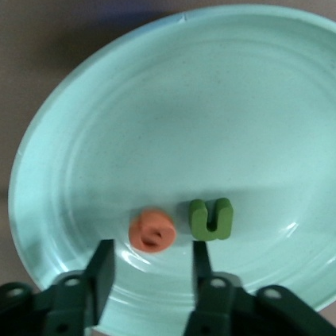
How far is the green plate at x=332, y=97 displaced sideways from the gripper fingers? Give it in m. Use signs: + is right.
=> 0.09
